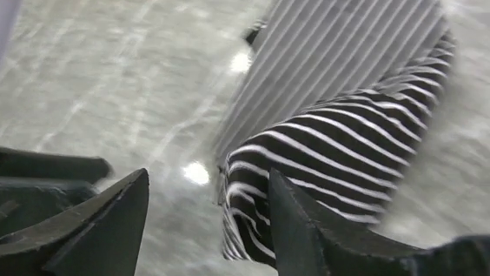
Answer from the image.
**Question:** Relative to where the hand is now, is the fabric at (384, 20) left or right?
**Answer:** Right.

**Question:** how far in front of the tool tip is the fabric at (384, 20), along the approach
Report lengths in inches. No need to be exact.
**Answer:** Approximately 7in.

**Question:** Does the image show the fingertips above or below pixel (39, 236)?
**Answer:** Above.

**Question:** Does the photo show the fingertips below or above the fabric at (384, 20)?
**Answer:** Below.

